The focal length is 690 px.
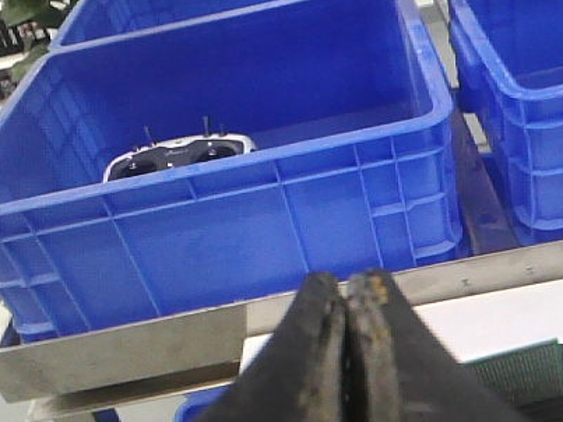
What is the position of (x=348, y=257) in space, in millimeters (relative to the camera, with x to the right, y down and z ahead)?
(56, 39, 575)

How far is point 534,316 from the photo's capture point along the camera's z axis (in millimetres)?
542

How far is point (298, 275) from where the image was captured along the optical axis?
588 millimetres

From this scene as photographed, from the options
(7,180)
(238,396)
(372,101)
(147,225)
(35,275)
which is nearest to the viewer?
(238,396)

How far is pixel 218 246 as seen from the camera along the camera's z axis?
1.868 feet

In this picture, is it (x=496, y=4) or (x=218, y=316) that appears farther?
(x=496, y=4)

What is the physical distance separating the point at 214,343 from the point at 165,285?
7.0cm

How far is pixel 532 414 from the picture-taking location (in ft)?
1.361

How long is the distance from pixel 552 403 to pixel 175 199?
0.991ft

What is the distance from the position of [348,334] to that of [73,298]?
1.756ft

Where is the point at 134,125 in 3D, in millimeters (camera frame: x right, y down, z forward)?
(-174, -103, 834)

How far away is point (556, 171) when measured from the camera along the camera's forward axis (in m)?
0.521

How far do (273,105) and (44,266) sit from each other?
0.334 meters

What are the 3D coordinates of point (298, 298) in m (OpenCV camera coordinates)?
(0.003, 0.013, 0.103)

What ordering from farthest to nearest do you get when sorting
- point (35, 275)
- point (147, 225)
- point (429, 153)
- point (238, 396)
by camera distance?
point (35, 275), point (147, 225), point (429, 153), point (238, 396)

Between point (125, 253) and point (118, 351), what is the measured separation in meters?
0.106

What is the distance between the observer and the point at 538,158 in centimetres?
51.9

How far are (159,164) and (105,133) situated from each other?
0.497 ft

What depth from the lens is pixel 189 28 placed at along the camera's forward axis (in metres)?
0.761

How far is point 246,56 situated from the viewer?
776 millimetres

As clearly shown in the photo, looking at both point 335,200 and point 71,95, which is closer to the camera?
point 335,200

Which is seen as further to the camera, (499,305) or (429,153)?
(499,305)

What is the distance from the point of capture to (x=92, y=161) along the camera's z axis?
32.16 inches
